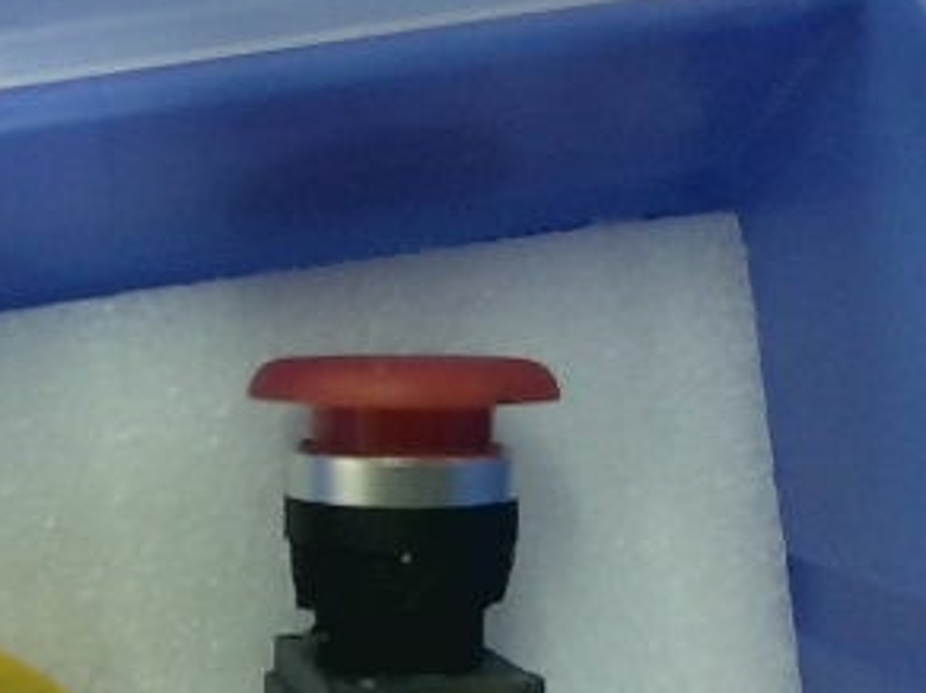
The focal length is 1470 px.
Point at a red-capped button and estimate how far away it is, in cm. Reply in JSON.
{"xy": [380, 405], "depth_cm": 17.3}
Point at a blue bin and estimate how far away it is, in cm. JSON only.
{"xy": [682, 7], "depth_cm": 16.7}
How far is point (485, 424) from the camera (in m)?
0.18
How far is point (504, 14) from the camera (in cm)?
16.5
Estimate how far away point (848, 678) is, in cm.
19.8
